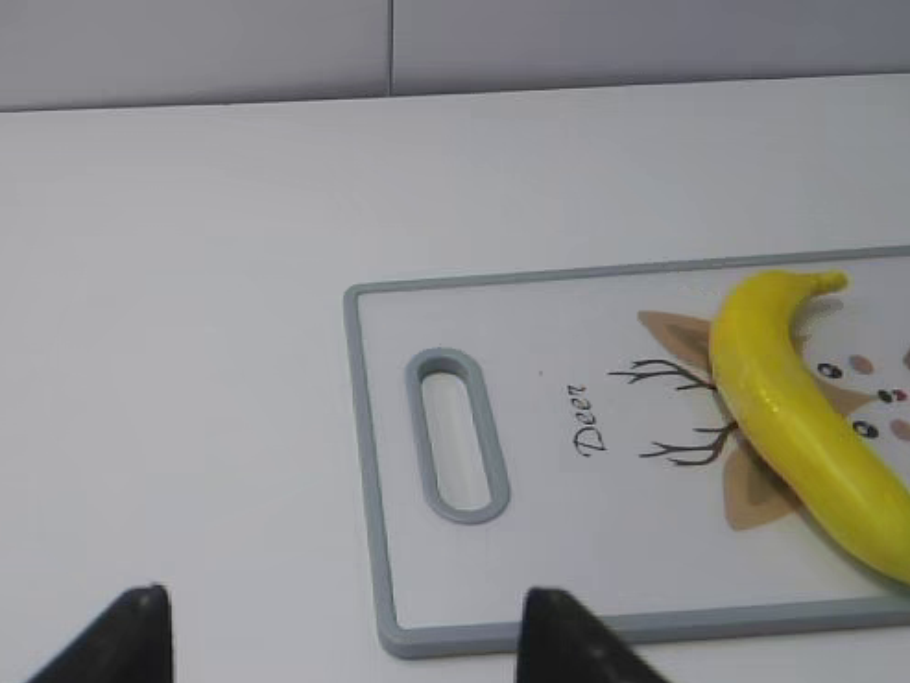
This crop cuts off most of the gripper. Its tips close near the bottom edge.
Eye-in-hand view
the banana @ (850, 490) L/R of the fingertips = right
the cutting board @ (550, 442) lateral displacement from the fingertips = right by 10.5 centimetres
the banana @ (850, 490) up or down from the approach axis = down
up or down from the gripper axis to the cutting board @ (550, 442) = down
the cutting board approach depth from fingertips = 31.0 centimetres
